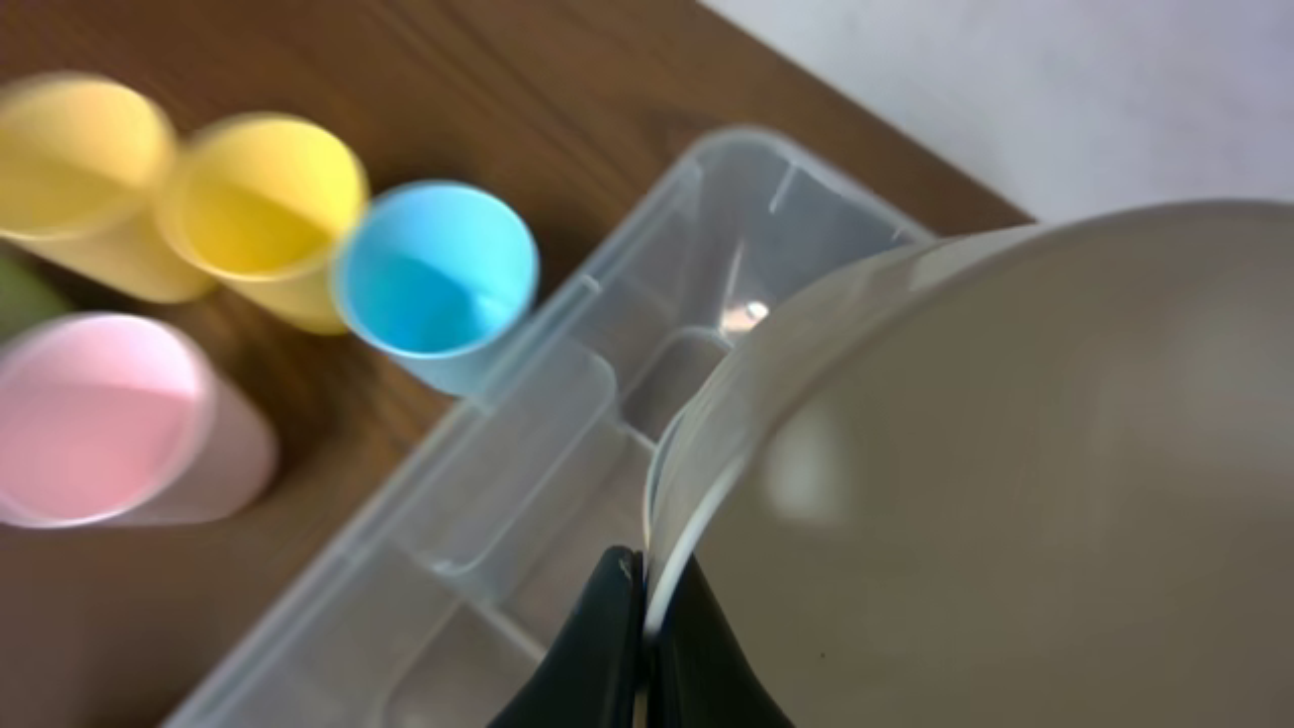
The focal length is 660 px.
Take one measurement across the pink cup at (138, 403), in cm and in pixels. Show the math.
Physical size ≈ 7.4 cm
Endpoints: (138, 318), (138, 524)
Size in pixels = 524 − 318 = 206 px
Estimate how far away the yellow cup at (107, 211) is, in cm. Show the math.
Physical size ≈ 8.6 cm
Endpoints: (107, 79), (107, 284)
Size in pixels = 284 − 79 = 205 px
Distance from the camera = focal length × physical size ÷ size in pixels = 660 × 8.6 ÷ 205 = 27.7 cm
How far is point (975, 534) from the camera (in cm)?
13.6
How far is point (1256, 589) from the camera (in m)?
0.12
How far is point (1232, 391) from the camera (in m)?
0.11
